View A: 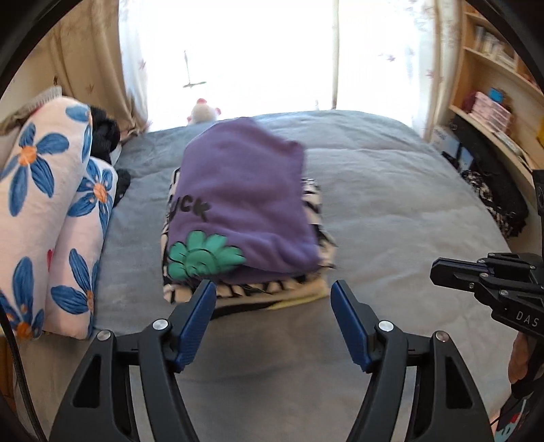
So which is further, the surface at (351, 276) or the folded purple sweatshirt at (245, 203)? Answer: the surface at (351, 276)
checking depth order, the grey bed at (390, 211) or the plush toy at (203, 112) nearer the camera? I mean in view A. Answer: the grey bed
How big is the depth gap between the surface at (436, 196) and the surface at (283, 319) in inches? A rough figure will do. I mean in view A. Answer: approx. 8 inches
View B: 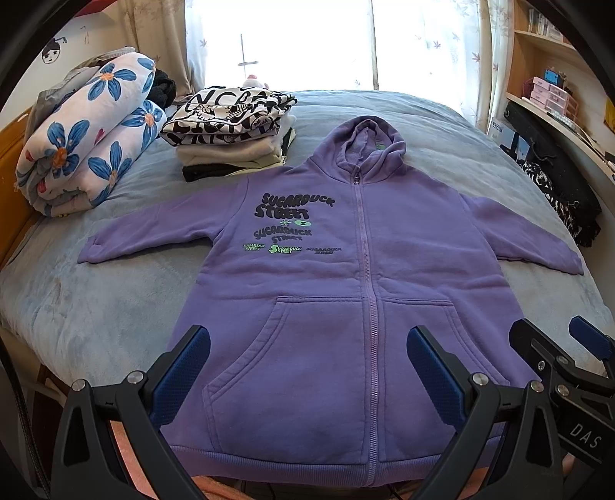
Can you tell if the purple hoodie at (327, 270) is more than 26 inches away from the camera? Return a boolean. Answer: false
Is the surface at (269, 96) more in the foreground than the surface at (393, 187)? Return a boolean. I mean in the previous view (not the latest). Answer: false
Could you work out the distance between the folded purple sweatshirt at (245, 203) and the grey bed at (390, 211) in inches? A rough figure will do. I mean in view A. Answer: approx. 19 inches
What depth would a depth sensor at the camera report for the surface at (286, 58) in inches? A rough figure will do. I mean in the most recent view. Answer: approx. 39 inches
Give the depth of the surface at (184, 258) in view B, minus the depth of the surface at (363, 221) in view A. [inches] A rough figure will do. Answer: -7 inches
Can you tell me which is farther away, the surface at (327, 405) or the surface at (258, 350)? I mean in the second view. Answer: the surface at (258, 350)
